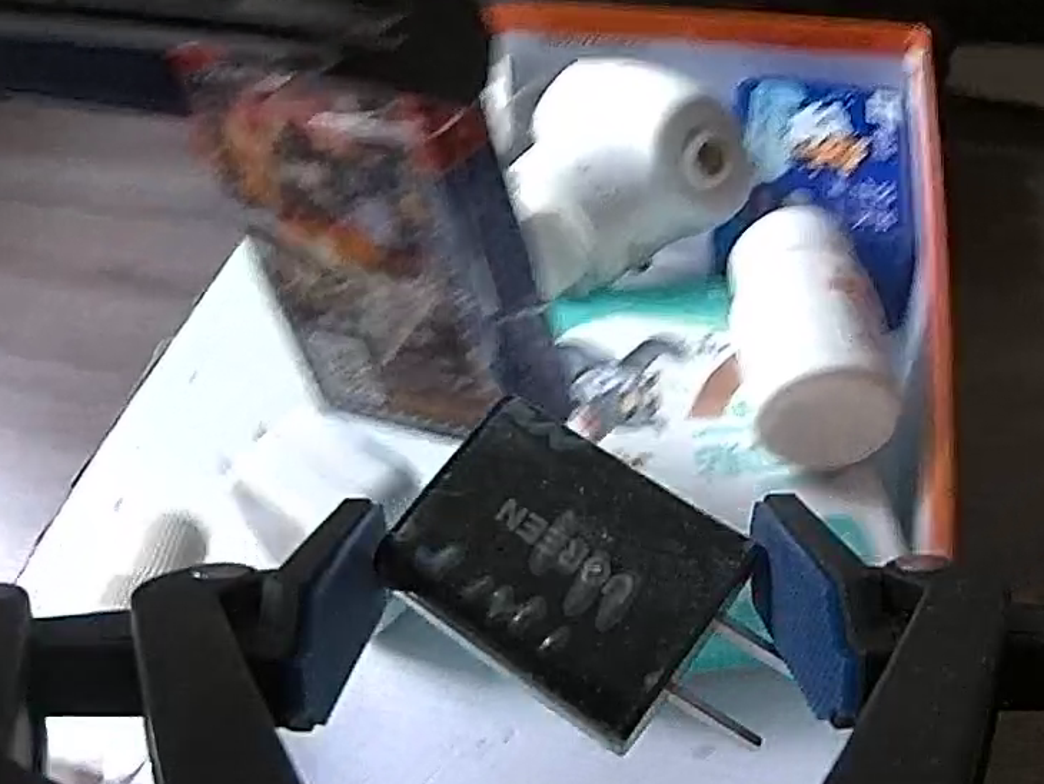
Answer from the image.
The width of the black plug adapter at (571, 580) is 4 cm.
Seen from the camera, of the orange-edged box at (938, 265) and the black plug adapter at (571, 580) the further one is the orange-edged box.
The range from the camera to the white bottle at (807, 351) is 22 cm.
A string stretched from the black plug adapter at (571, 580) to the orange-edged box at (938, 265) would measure 16 cm.
